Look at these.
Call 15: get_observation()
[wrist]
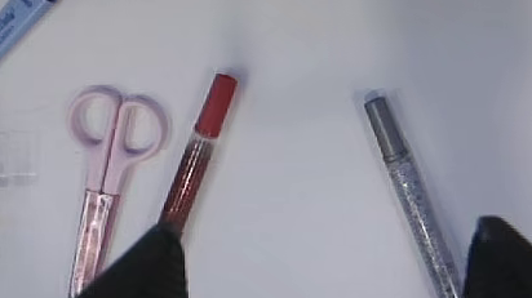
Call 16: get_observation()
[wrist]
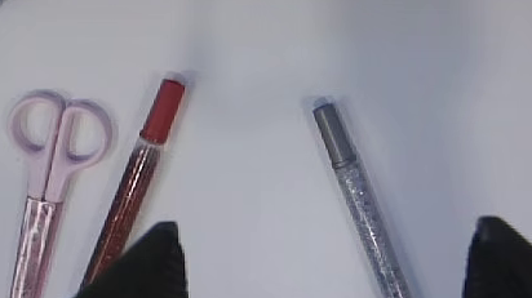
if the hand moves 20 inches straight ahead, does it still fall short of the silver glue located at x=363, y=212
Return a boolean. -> false
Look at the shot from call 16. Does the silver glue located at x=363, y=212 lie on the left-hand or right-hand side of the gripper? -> right
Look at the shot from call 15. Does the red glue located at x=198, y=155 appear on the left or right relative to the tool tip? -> left
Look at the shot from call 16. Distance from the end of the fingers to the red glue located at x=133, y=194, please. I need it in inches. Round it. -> 9 inches
